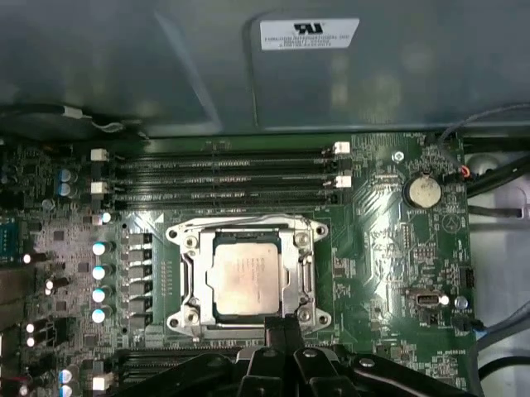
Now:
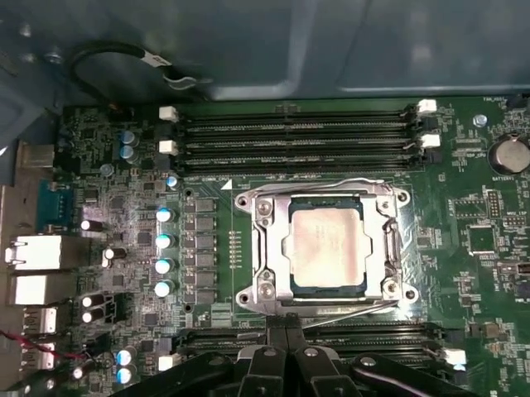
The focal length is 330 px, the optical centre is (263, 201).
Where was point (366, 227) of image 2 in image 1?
[283, 259]
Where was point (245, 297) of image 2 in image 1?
[176, 321]
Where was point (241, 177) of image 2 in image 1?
[172, 211]
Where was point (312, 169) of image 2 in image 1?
[238, 203]
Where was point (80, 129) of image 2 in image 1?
[23, 165]
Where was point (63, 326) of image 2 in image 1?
[12, 347]
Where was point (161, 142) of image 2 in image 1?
[92, 184]
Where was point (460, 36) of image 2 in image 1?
[356, 96]
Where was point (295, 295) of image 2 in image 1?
[218, 321]
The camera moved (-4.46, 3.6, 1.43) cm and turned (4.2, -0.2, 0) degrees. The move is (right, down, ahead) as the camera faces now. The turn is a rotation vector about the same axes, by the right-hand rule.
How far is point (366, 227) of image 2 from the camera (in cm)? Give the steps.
Match in image 1: (283, 259)
Lens distortion: small
Without the rotation = (283, 259) rotated by (-4.2, 0.2, 0) degrees = (284, 284)
Disparity in x = 284 - 366 = -82 px
Pixels from centre = 284 - 263 = 21 px
Depth = (focal length * move right - pixels from centre * move ahead) / disparity = (330 * (-4.46) - 21 * 1.43) / (-82) = (-1471.8 - 30.03) / (-82) = -1501.83 / (-82) = 18.3 cm
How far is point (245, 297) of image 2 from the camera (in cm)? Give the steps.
Match in image 1: (176, 321)
Lens distortion: small
Without the rotation = (176, 321) rotated by (-4.2, 0.2, 0) degrees = (175, 349)
Disparity in x = 175 - 245 = -70 px
Pixels from centre = 175 - 263 = -88 px
Depth = (focal length * move right - pixels from centre * move ahead) / disparity = (330 * (-4.46) - (-88) * 1.43) / (-70) = (-1471.8 - (-125.84)) / (-70) = -1345.96 / (-70) = 19.2 cm
